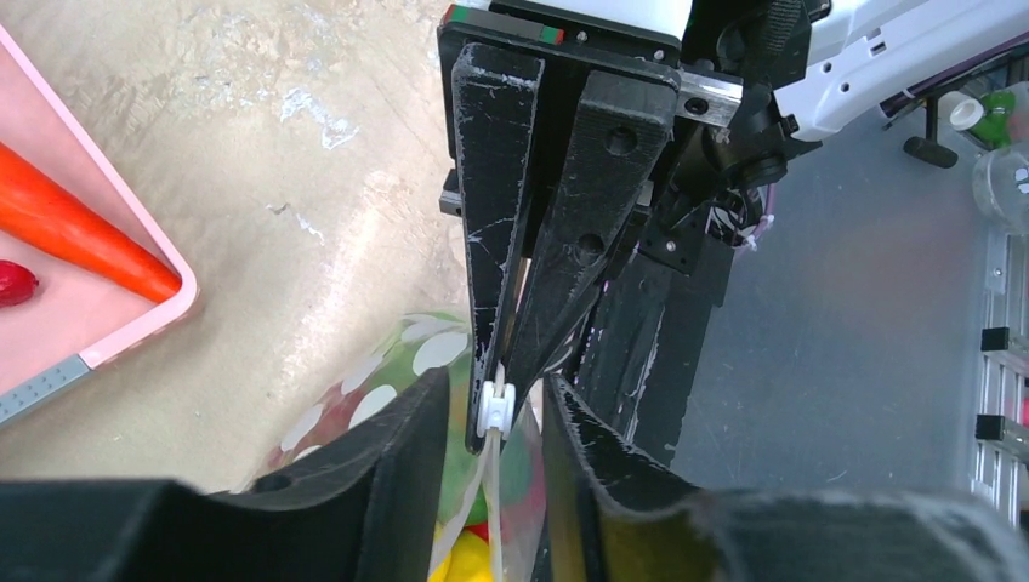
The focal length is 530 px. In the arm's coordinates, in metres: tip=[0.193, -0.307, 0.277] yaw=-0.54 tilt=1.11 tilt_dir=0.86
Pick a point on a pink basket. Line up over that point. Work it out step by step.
Pink basket: pixel (84, 320)
Where the gripper would land: (483, 382)
Offset right in the image ≈ -0.200 m
Offset up in the image ≈ 0.050 m
Image right, in the arm's axes = (cos(yaw), sin(yaw)) = (cos(-0.54), sin(-0.54)) = (0.858, -0.514)
Image up, in the arm's axes = (-sin(yaw), cos(yaw)) = (0.514, 0.858)
Move = offset right × image right + offset up × image up = -0.200 × (0.858, -0.514) + 0.050 × (0.514, 0.858) = (-0.146, 0.146) m
Goal = tip + move = (0.193, -0.307) + (-0.146, 0.146) = (0.047, -0.161) m
Length of the move = √((-0.146)² + 0.146²) = 0.206 m
Already lined up (within 0.02 m)? 0.206 ≥ 0.02, so no
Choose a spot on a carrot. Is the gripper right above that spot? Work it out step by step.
Carrot: pixel (44, 217)
Where the gripper would land: (483, 382)
Offset right in the image ≈ -0.216 m
Offset up in the image ≈ 0.106 m
Image right, in the arm's axes = (cos(yaw), sin(yaw)) = (cos(-0.54), sin(-0.54)) = (0.858, -0.514)
Image up, in the arm's axes = (-sin(yaw), cos(yaw)) = (0.514, 0.858)
Move = offset right × image right + offset up × image up = -0.216 × (0.858, -0.514) + 0.106 × (0.514, 0.858) = (-0.131, 0.202) m
Goal = tip + move = (0.193, -0.307) + (-0.131, 0.202) = (0.062, -0.105) m
Length of the move = √((-0.131)² + 0.202²) = 0.241 m
Lined up (within 0.02 m)? 0.241 ≥ 0.02, so no
